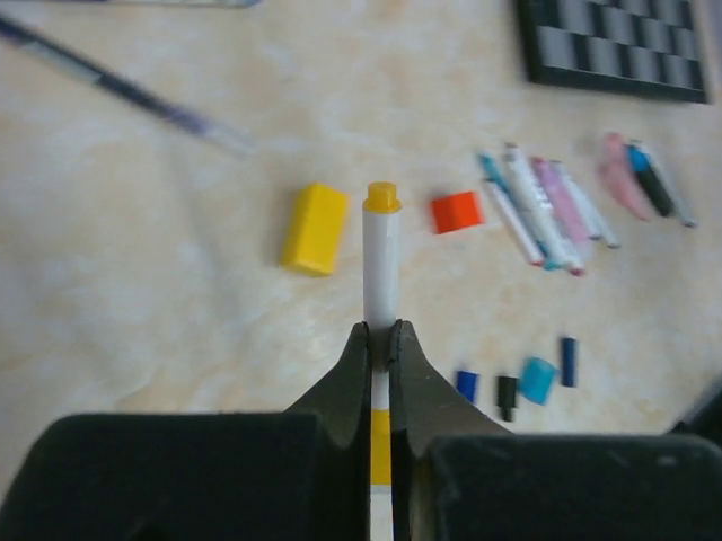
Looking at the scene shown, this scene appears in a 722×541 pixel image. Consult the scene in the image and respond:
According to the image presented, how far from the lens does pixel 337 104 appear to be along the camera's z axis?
32.5 cm

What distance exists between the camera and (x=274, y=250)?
0.964 feet

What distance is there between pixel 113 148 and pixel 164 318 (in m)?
0.092

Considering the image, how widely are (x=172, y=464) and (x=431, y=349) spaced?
12.62 inches

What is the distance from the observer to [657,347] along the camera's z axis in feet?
1.597

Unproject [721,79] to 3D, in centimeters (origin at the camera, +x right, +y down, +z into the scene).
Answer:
(48.7, -25.9, 62.8)

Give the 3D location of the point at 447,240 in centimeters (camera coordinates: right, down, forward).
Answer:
(6.4, -2.2, 36.0)

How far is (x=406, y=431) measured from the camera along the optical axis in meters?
0.072

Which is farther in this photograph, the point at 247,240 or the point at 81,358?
the point at 247,240

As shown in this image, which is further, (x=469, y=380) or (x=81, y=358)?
(x=469, y=380)

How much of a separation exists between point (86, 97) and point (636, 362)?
1.632ft

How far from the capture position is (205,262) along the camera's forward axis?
27.4 cm

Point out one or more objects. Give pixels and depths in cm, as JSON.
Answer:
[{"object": "white pen", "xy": [380, 265], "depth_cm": 12.6}, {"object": "yellow block", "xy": [315, 229], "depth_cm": 28.0}, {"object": "purple pen", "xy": [104, 79], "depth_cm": 25.6}, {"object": "yellow cap", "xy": [382, 197], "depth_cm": 11.9}]

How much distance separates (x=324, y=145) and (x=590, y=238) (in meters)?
0.266

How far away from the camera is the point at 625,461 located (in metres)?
0.031

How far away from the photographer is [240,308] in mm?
281

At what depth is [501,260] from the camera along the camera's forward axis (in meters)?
0.387

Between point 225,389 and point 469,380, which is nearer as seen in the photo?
point 225,389
